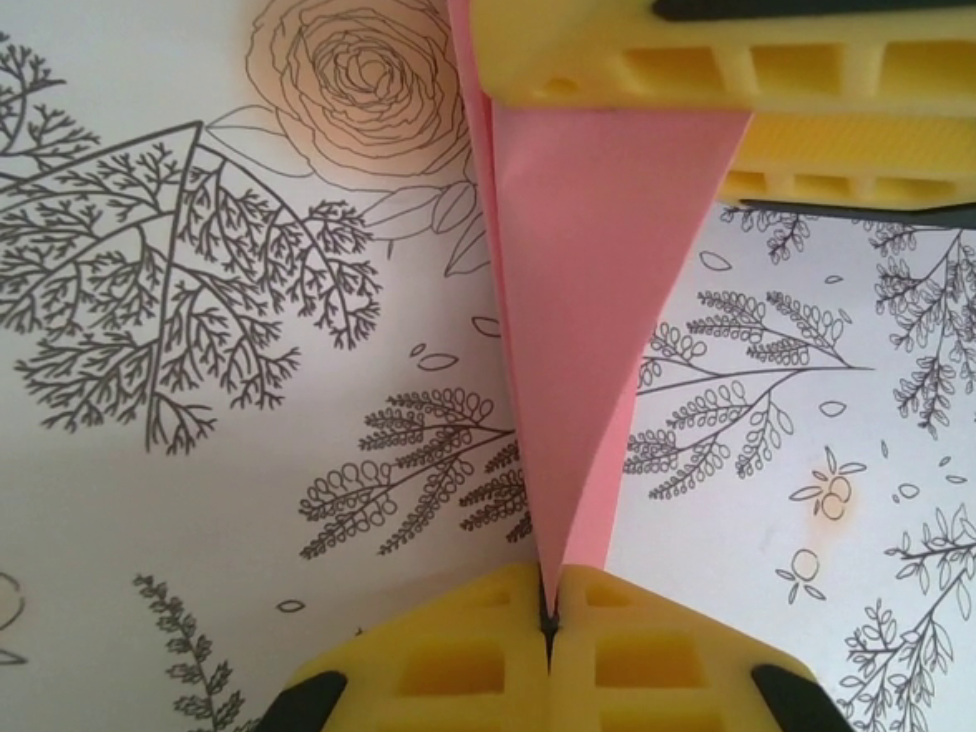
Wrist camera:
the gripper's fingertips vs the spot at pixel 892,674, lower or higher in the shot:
higher
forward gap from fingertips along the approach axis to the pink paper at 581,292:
13 millimeters
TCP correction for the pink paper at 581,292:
right 4 millimeters / up 42 millimeters
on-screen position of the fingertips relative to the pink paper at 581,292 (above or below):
below
